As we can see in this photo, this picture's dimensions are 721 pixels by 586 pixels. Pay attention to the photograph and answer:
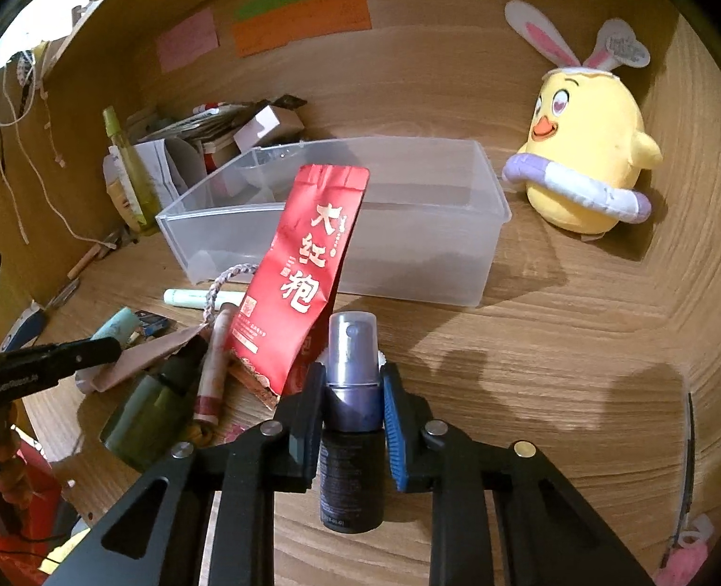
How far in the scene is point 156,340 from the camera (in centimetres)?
15.7

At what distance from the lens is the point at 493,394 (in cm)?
14.3

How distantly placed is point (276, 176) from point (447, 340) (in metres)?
0.28

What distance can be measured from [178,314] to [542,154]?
355 millimetres

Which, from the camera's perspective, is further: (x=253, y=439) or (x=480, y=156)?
(x=480, y=156)

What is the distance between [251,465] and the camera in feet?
0.19

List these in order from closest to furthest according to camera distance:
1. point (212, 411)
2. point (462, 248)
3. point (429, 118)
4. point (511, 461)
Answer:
point (511, 461)
point (212, 411)
point (462, 248)
point (429, 118)

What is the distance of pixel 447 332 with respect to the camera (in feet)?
0.59

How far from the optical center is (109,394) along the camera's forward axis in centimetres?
15.7

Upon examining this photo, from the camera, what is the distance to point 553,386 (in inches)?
5.47

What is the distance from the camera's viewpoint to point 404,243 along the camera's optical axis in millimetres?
167

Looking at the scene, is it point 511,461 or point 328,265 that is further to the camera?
point 328,265

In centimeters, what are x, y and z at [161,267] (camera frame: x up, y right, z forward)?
(3.1, -23.1, 28.3)

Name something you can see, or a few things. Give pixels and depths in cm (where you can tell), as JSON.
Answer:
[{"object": "green bottle", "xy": [152, 413], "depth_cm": 11.3}, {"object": "yellow chick plush", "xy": [586, 148]}, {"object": "small purple spray bottle", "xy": [352, 389], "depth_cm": 10.0}, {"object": "red tea packet", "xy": [303, 280], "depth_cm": 14.2}, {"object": "clear plastic bin", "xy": [449, 271]}]

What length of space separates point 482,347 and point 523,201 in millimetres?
228

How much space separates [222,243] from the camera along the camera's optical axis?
0.669ft

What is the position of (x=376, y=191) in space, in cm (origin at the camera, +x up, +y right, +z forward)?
(11.2, 1.8, 30.9)

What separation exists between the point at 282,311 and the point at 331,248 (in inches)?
1.59
